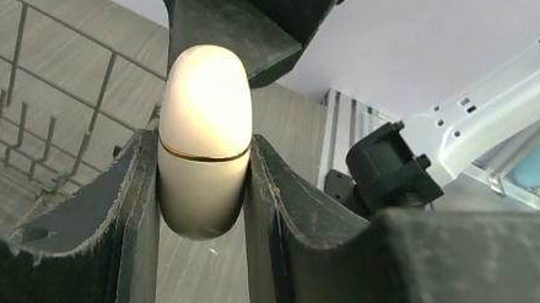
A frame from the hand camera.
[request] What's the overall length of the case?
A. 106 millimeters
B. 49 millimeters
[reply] B. 49 millimeters
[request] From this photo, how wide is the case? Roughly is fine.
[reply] 22 millimeters
